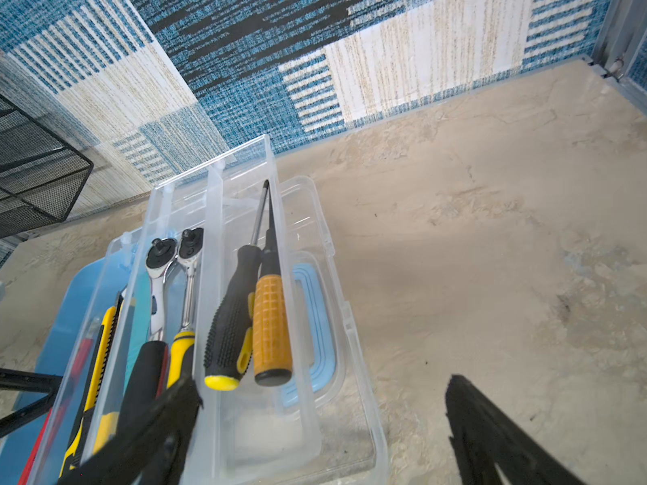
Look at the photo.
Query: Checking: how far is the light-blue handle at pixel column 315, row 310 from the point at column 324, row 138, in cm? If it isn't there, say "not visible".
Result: Best guess: 28.2 cm.
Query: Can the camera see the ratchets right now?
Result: Yes.
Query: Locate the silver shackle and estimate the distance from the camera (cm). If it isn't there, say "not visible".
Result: not visible
